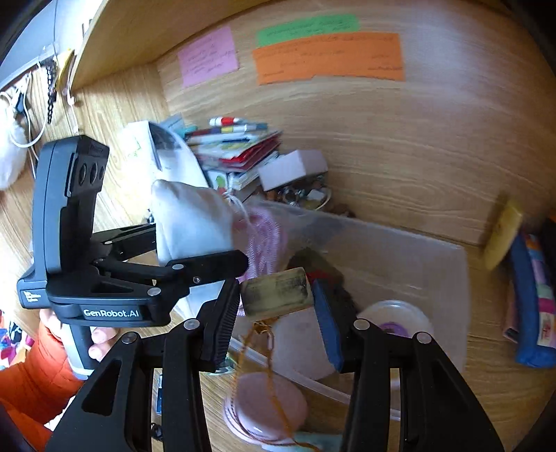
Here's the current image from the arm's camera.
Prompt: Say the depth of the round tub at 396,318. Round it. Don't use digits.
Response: Thirteen centimetres

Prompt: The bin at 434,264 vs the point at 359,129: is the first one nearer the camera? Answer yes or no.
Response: Yes

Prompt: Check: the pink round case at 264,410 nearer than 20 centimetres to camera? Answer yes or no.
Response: Yes

